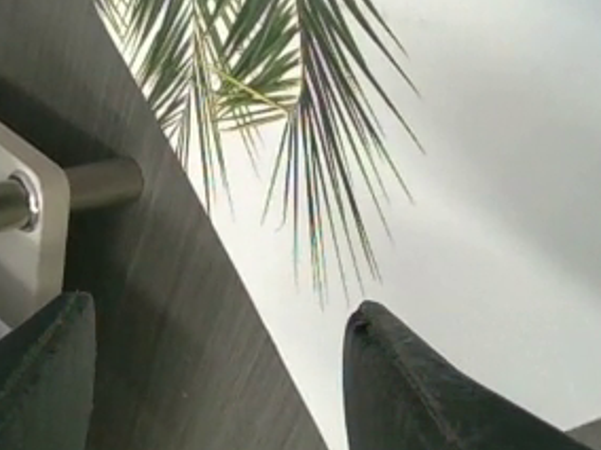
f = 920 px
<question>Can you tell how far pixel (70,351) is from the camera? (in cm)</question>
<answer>12.3 centimetres from the camera.</answer>
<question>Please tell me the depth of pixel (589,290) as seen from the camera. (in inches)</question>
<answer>The camera is 7.8 inches from pixel (589,290).</answer>
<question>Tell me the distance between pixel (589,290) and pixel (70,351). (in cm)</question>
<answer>About 11.8 centimetres apart.</answer>
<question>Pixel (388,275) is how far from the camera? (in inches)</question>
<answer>About 9.2 inches from the camera.</answer>
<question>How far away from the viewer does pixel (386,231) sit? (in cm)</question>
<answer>Its depth is about 23.1 centimetres.</answer>
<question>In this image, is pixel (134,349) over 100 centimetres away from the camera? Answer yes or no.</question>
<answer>No</answer>
